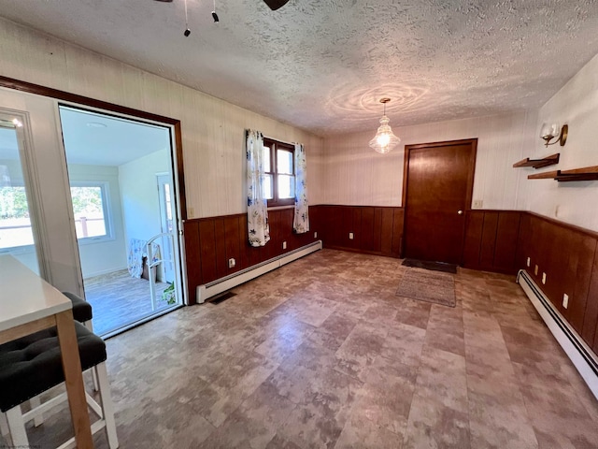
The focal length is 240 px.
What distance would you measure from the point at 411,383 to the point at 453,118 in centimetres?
377

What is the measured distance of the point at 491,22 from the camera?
159 cm

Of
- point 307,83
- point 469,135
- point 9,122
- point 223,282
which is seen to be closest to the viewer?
point 9,122

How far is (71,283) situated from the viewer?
1908mm

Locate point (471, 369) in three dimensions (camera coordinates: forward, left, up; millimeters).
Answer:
(1748, -1237, -1036)

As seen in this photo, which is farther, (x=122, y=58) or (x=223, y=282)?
(x=223, y=282)

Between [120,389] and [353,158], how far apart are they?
455cm

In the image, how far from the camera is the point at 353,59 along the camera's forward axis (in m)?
2.03

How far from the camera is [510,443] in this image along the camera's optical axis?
1.23 meters

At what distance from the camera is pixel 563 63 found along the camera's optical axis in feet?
6.82

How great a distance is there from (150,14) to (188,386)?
2.38m

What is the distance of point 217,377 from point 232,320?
75 centimetres

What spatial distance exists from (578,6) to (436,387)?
8.08 ft

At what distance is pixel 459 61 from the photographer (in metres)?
2.07

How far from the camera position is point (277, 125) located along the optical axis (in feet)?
12.9

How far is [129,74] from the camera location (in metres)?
2.14

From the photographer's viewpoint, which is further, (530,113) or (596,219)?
(530,113)

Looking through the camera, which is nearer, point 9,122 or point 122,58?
point 9,122

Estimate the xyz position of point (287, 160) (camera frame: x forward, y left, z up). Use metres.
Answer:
(4.35, 0.21, 1.14)

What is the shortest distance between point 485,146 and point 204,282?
4.41 metres

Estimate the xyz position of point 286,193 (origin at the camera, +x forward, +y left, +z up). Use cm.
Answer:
(436, 23, 56)

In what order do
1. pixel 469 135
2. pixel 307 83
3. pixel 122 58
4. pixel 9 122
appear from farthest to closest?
1. pixel 469 135
2. pixel 307 83
3. pixel 122 58
4. pixel 9 122

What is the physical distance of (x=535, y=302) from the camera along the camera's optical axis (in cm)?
260
